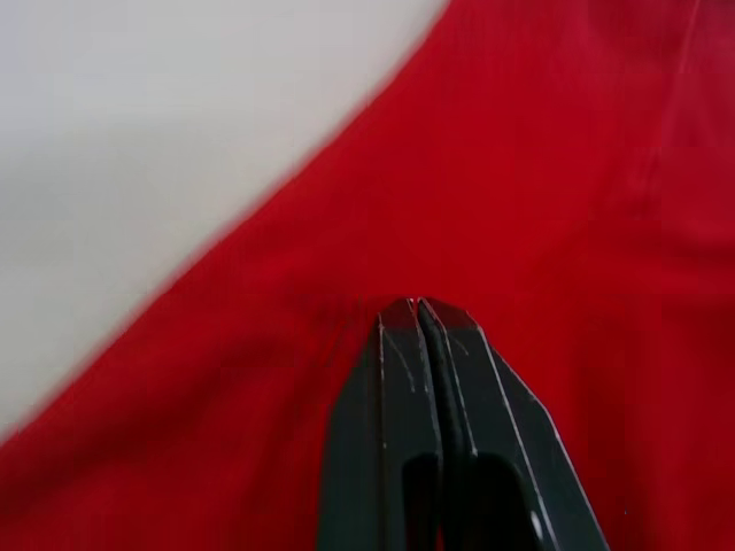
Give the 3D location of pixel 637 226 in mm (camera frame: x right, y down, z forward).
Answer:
(69, -12, 115)

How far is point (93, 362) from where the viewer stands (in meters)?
0.083

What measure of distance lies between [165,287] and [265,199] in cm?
2.8

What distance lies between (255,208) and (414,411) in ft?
0.192

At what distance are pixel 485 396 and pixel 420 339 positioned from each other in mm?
14

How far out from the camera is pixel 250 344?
0.088 metres

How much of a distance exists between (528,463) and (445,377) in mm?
16

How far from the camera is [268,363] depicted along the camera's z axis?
0.089m

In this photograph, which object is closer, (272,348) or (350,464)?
(350,464)

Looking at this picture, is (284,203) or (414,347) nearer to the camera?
(414,347)

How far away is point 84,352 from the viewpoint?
84 millimetres

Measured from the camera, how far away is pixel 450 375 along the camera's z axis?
2.53 inches

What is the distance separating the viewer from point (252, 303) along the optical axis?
3.55 inches

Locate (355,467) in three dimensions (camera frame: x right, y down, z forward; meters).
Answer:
(-0.002, 0.024, 0.055)

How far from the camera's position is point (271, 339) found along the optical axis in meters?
0.090

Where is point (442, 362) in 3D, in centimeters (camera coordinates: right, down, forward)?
(1.1, 1.3, 6.7)

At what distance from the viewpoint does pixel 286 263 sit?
0.095 metres

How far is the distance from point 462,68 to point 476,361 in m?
0.095

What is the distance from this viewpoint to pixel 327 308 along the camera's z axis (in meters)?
0.095

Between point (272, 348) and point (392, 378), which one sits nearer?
point (392, 378)

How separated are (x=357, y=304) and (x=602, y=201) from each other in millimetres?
72
